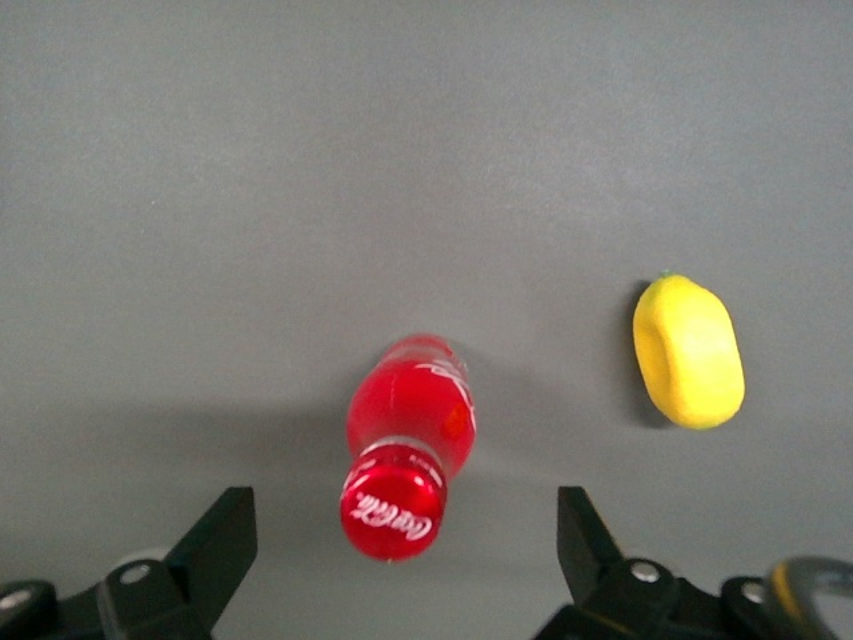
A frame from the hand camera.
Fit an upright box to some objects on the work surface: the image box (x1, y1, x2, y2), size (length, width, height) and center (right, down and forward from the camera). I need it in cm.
red coca-cola bottle: [340, 335, 476, 561], [4.2, 3.8, 19.9], [-0.5, 2.9, 21.5] cm
yellow mango: [633, 273, 745, 429], [8.3, 4.3, 4.6], [14.4, 1.6, 29.0] cm

